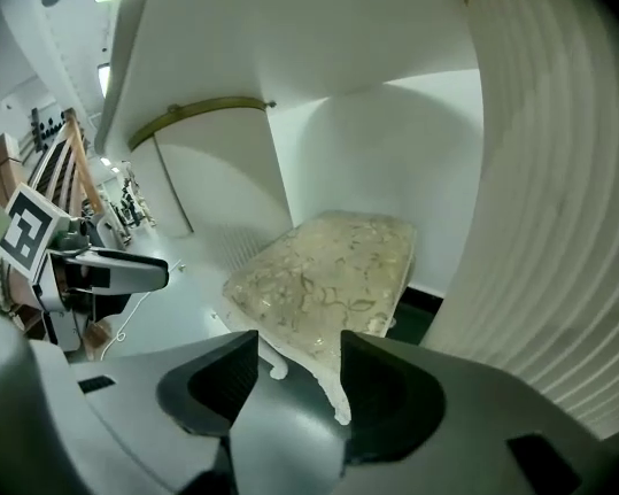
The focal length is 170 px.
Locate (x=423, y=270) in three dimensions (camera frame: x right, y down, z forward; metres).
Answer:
(0.405, 0.080, 0.563)

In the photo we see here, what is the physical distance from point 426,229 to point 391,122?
32.6 centimetres

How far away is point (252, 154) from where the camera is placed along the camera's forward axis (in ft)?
1.183

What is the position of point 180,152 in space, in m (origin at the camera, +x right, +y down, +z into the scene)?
(-0.246, -0.187, 0.262)

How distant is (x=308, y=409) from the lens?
403mm

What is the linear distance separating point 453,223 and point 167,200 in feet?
2.396

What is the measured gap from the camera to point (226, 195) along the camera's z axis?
34.5 cm

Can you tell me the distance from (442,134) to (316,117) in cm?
39.1

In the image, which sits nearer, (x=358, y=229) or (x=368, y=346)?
(x=368, y=346)

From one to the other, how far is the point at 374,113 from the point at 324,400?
83.7cm

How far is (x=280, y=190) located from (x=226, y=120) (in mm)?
234

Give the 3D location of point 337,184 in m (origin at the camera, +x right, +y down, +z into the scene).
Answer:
(0.102, -0.231, 0.615)

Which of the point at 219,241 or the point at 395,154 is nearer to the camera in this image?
the point at 219,241

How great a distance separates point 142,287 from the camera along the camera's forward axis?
0.131 meters

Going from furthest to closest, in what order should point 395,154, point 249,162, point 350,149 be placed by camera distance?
point 350,149, point 395,154, point 249,162

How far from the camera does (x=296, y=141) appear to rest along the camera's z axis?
0.614m

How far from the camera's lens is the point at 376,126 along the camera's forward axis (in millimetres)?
425

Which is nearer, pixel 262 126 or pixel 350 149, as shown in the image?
pixel 262 126

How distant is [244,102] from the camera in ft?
1.005

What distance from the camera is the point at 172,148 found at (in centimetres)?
25.3

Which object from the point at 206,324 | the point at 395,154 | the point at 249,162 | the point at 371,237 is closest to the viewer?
the point at 371,237

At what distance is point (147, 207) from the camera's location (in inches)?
12.83

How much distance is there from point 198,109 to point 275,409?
794 millimetres
